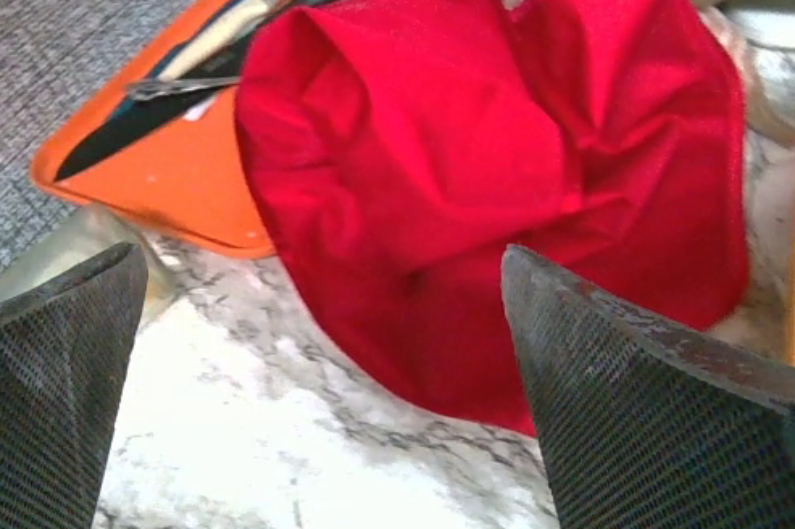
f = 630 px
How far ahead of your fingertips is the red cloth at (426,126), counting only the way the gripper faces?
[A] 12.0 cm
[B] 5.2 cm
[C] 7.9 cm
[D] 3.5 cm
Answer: A
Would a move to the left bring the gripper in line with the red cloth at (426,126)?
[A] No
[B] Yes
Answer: A
